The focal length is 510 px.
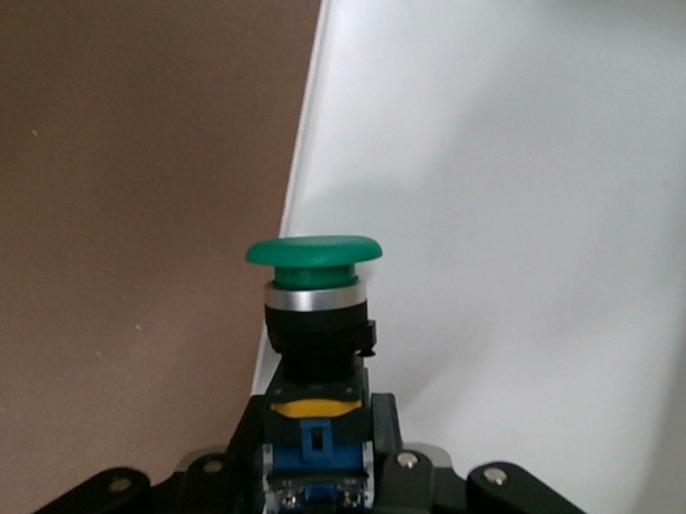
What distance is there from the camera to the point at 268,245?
0.461ft

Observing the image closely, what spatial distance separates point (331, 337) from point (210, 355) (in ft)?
0.507

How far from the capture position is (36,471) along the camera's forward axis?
0.281 meters

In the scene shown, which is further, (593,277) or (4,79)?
(4,79)

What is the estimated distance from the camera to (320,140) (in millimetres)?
170

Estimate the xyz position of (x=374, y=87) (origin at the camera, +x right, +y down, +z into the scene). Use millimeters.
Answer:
(11, -57, 168)

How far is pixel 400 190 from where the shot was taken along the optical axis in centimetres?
17.4

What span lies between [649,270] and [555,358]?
0.047m

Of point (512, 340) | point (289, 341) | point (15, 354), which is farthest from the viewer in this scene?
point (15, 354)

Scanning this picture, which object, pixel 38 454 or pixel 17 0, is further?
pixel 38 454

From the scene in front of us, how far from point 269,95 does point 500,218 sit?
0.135 m

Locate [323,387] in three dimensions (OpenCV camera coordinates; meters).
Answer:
(-0.005, 0.034, 0.136)

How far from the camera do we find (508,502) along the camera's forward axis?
100mm

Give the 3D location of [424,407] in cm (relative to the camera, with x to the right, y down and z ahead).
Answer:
(3.0, 5.5, 18.8)

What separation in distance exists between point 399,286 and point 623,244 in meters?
0.083

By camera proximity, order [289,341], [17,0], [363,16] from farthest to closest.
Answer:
1. [17,0]
2. [363,16]
3. [289,341]

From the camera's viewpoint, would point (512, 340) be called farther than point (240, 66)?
No

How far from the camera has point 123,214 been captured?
25.8 cm

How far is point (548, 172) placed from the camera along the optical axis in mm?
176

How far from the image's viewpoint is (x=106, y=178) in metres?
0.255

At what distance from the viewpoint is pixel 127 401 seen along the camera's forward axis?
0.901 feet

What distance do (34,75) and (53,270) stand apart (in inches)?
3.82

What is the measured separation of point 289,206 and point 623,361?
0.136m
